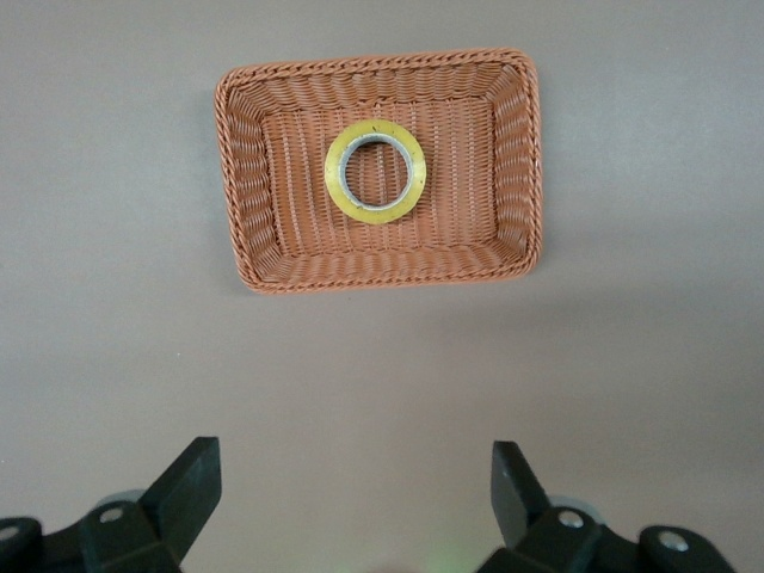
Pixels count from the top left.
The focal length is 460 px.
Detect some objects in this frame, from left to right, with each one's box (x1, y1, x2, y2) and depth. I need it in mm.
1. brown wicker basket: [215, 49, 542, 292], 548 mm
2. yellow tape roll: [325, 119, 426, 224], 503 mm

